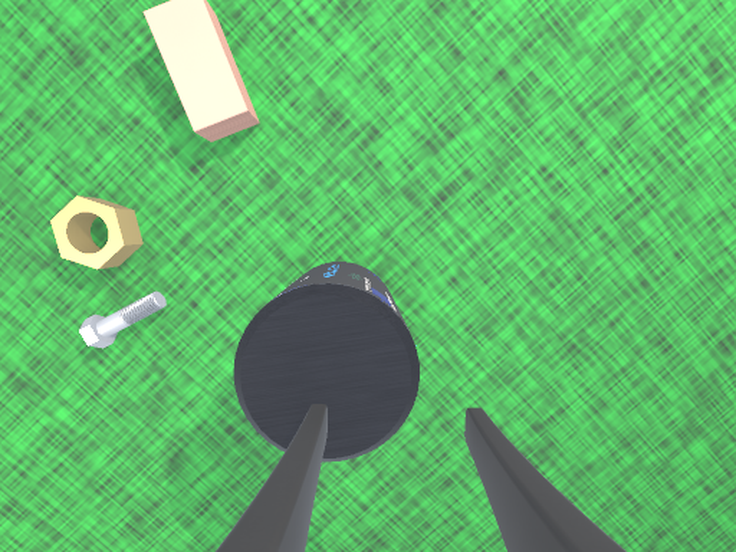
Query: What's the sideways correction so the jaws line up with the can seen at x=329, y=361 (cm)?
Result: left: 2.5
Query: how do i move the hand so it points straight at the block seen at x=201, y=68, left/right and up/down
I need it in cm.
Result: left: 10.4 / up: 16.0
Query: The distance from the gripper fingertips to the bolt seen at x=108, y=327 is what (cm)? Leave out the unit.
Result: 20.0
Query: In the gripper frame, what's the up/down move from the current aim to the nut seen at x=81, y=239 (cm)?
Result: up: 6.5
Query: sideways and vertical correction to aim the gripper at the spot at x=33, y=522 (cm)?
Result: left: 25.0 / down: 13.6
